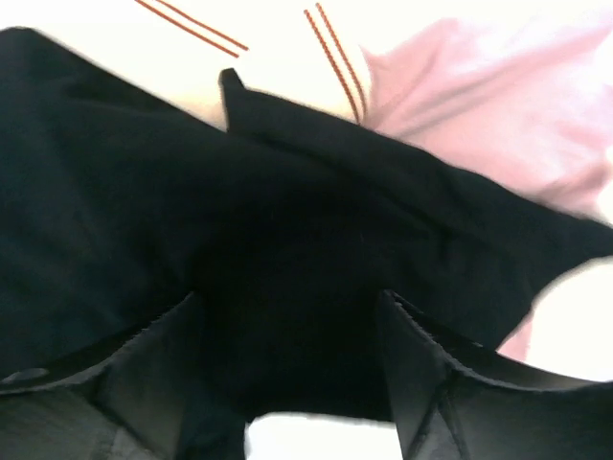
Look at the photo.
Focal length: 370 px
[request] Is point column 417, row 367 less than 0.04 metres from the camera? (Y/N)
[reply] N
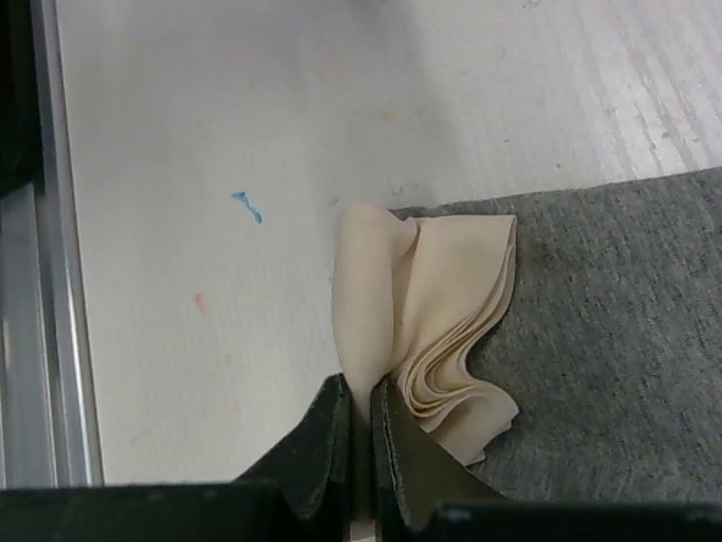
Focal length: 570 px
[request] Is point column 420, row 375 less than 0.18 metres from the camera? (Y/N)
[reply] Y
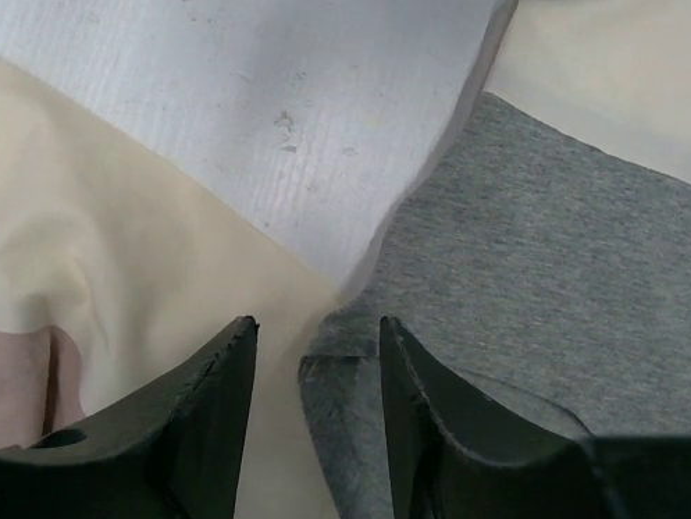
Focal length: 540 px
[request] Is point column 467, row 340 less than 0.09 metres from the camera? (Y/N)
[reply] N
